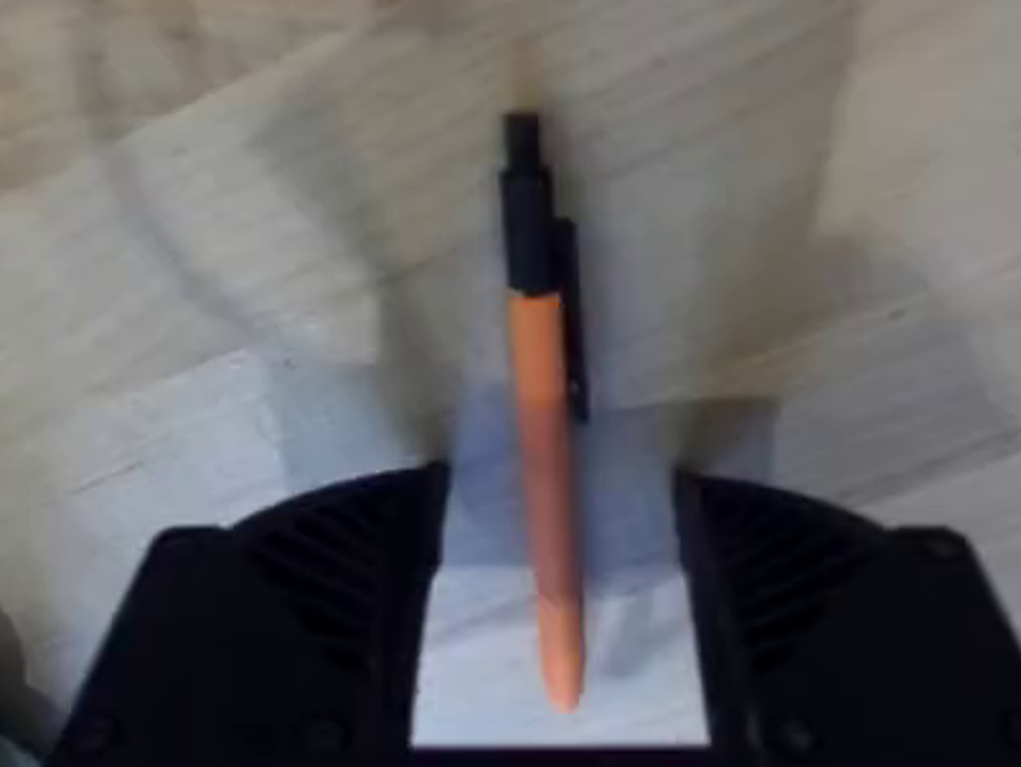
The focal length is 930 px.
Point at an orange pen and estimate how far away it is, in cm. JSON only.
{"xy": [542, 237], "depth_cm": 17.3}
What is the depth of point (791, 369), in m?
0.196
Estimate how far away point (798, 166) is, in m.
0.176
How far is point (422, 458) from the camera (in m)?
0.207
